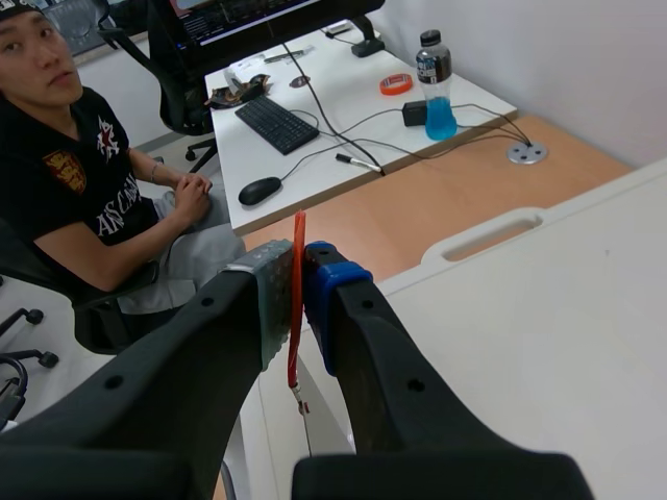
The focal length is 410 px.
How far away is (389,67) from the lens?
4.025 feet

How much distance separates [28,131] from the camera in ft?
2.795

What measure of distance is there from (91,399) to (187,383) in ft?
0.056

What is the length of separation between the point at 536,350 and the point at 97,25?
2.585m

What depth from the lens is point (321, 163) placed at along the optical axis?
0.954 meters

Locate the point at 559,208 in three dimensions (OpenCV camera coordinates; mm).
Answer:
(211, -37, 389)

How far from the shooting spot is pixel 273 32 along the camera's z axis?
1.123m

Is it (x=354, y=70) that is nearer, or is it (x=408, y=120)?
(x=408, y=120)

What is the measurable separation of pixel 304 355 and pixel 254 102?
1.117 meters

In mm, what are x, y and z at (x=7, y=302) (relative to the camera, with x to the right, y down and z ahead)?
(-1823, 303, 2207)

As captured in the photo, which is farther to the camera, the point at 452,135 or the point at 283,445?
the point at 452,135

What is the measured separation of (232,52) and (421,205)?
744mm

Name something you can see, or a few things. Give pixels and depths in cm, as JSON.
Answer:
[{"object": "person", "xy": [94, 199], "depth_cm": 98.1}, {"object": "thin orange handle", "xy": [298, 278], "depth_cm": 12.3}, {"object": "desk", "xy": [344, 104], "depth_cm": 113.4}]

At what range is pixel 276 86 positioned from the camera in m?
1.359

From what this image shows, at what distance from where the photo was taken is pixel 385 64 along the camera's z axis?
1.250 meters

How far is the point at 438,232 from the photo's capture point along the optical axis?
70.8cm

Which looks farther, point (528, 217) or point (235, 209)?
point (235, 209)

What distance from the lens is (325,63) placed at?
54.95 inches
